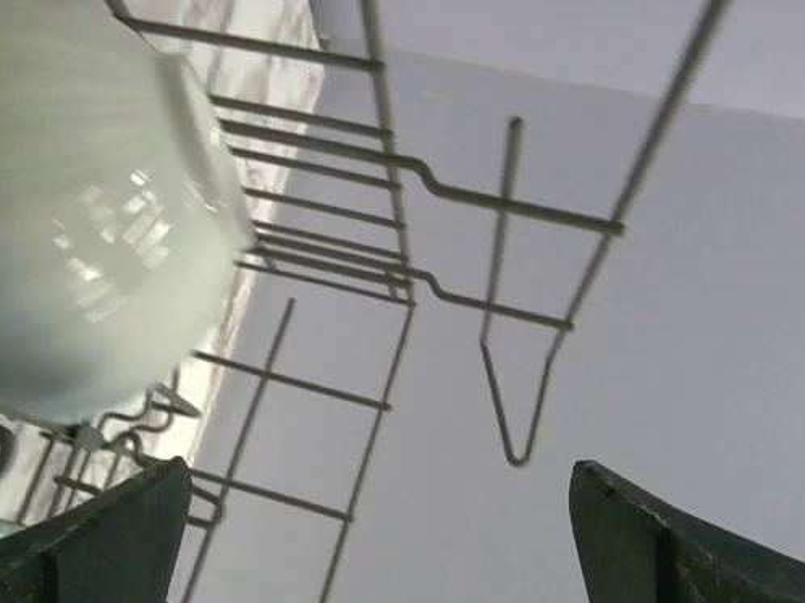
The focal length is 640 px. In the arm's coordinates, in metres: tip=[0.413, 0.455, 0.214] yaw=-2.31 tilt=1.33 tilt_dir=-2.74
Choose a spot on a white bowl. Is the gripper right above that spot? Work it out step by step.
White bowl: at (68, 230)
Spot straight below the gripper: (72, 396)
Offset right in the picture ~ 0.032 m
Offset up in the picture ~ 0.026 m
Picture right, in the arm's axes = (cos(yaw), sin(yaw)) = (cos(-2.31), sin(-2.31)) = (-0.674, -0.739)
Picture up, in the arm's axes = (-sin(yaw), cos(yaw)) = (0.739, -0.674)
Move = offset right * picture right + offset up * picture up = 0.032 * (-0.674, -0.739) + 0.026 * (0.739, -0.674) = (-0.002, -0.041) m
Target = tip + move = (0.413, 0.455) + (-0.002, -0.041) = (0.411, 0.414) m
Distance to move = sqrt((-0.002)**2 + (-0.041)**2) = 0.041 m
Lined up (within 0.02 m)? 0.041 >= 0.02, so no
